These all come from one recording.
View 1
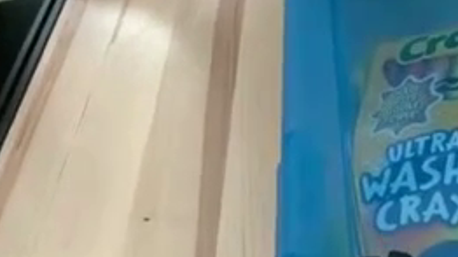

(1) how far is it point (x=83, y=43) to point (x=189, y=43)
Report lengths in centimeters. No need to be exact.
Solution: 8 cm
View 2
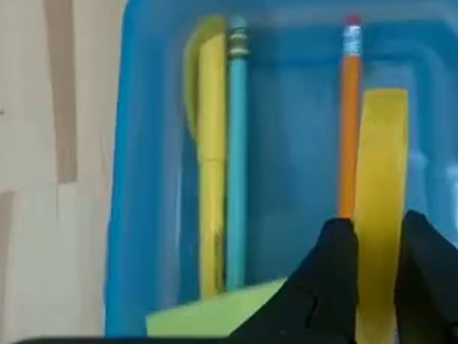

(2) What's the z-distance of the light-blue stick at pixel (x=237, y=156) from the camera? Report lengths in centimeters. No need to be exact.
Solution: It's about 19 cm away.
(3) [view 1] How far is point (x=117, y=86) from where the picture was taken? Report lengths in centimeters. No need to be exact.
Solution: Its depth is about 31 cm.
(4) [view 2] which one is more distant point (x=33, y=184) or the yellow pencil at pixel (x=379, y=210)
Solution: It would be point (x=33, y=184).
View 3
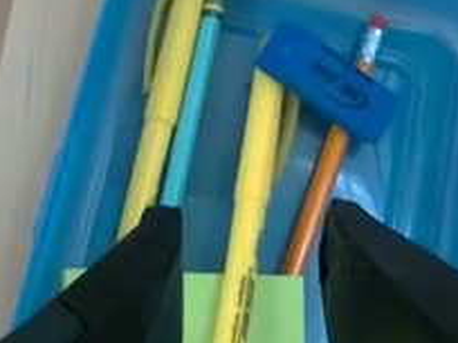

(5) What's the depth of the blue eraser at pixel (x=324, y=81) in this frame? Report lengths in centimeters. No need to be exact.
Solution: Depth: 25 cm.
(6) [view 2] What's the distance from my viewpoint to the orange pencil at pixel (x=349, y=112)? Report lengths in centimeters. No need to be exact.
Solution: Estimated at 19 cm.
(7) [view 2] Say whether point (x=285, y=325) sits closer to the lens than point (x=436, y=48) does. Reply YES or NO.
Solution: YES
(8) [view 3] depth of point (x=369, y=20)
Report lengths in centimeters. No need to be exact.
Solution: I'd estimate 27 cm.
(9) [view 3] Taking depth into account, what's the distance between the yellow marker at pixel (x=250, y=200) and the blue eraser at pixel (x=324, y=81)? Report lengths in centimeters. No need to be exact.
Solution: It comes to 5 cm.
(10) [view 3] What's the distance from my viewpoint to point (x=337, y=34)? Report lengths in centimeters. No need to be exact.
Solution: Roughly 27 cm from the viewpoint.
